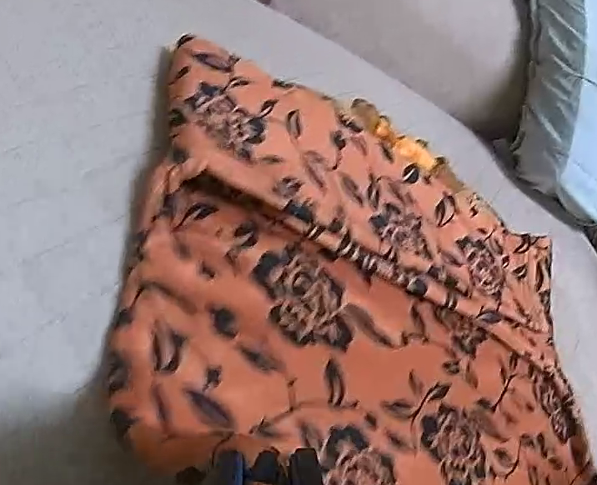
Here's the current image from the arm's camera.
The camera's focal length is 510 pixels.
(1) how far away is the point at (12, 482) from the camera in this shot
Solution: approximately 17.2 centimeters
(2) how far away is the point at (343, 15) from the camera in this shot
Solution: approximately 65.4 centimeters
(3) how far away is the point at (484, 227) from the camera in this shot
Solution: approximately 53.0 centimeters
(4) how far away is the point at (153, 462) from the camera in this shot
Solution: approximately 20.5 centimeters
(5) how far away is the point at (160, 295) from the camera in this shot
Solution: approximately 26.0 centimeters
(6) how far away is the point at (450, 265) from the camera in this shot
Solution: approximately 44.8 centimeters
